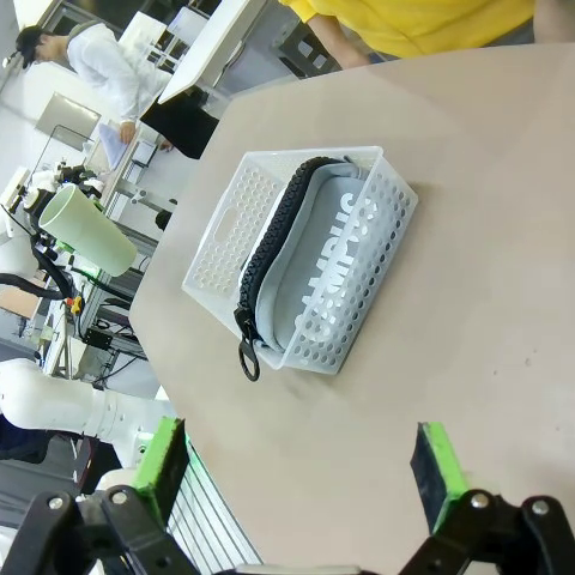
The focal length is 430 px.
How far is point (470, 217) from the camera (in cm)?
34.4
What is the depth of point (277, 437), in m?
0.444
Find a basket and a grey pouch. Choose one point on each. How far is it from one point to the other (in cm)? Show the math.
Basket: pixel (370, 224), depth ≈ 37.3 cm
Grey pouch: pixel (282, 266), depth ≈ 39.2 cm
Difference across the image ≈ 8.6 cm
Depth difference = 39.2 − 37.3 = 1.9 cm
Distance = √(difference across the image² + depth difference²) = √(8.6² + 1.9²) = 8.8 cm
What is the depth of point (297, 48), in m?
2.065
